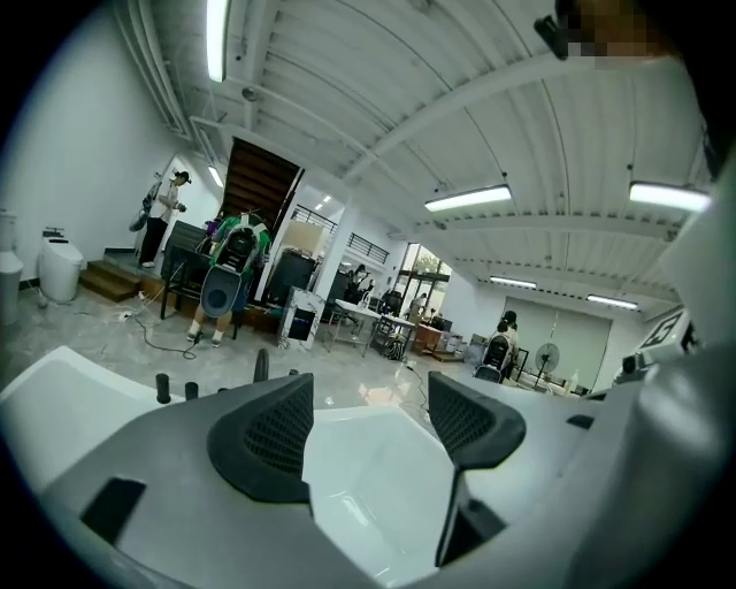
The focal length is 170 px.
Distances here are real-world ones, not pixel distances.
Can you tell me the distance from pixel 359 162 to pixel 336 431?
279.3 cm

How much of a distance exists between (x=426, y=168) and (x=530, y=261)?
303.1 cm

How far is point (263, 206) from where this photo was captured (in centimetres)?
306.4

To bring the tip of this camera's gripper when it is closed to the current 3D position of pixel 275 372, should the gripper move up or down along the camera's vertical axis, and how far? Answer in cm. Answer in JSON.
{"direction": "down", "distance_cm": 77.4}

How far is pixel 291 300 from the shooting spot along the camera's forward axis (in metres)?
2.116

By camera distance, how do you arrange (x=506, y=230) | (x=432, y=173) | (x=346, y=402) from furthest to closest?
(x=506, y=230) > (x=432, y=173) > (x=346, y=402)

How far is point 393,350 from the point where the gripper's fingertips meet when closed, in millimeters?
3394

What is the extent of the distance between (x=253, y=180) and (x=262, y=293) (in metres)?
2.252

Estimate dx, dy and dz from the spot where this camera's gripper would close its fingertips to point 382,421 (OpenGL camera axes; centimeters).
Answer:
(3.6, -52.3, -55.6)

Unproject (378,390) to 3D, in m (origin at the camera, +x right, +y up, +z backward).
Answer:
(0.081, -1.235, -2.002)

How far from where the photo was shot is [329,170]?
2.405m

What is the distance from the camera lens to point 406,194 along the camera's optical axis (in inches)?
109.43

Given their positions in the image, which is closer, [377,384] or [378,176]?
[377,384]

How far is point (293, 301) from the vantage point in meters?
2.123

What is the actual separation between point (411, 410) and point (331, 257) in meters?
2.433

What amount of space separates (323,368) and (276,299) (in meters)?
1.360

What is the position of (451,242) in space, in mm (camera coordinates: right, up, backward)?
(1903, 1208, -3895)

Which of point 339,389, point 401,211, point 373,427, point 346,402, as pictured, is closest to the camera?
point 373,427

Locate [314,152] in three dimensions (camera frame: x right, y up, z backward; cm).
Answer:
(-90.1, 218.0, -219.9)

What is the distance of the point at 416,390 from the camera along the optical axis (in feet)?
7.551

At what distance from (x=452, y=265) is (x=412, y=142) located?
3629 mm

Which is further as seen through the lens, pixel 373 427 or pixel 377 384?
pixel 377 384

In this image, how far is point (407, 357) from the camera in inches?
146.20

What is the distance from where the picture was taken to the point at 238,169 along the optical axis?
230.9 centimetres

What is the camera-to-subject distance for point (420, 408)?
1829mm

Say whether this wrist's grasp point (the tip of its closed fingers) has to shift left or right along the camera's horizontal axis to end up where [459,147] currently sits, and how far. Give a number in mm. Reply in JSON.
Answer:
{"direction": "right", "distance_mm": 939}

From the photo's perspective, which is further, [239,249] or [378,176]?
[378,176]
